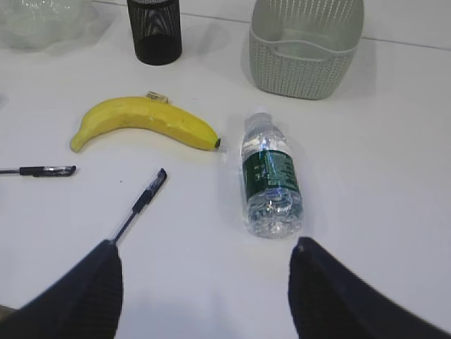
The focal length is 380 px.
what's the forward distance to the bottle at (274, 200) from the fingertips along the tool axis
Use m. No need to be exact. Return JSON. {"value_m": 0.24}
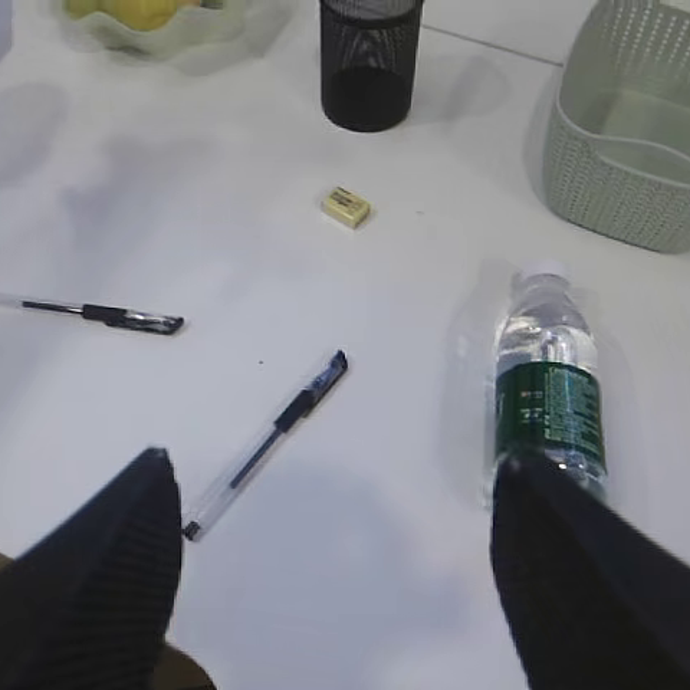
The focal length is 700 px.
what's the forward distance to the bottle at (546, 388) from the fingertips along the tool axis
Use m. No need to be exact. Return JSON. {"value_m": 0.24}
